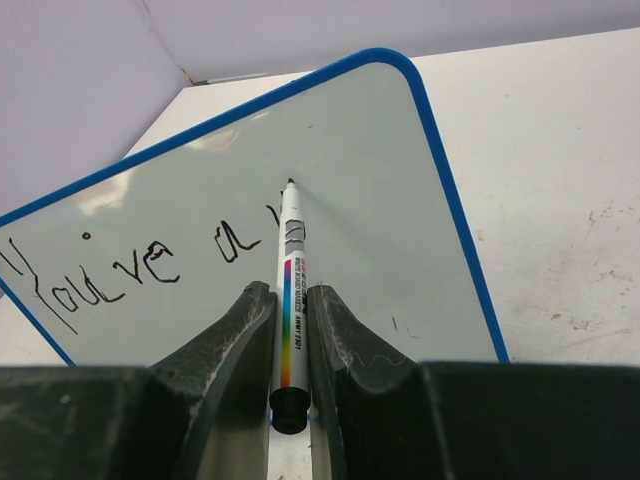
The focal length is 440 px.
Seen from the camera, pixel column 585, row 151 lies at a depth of 37.6 centimetres.
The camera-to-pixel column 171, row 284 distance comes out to 26.4 centimetres.
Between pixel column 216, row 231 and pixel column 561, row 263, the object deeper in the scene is pixel column 561, row 263.
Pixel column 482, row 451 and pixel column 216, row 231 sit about 22.3 centimetres from each other.
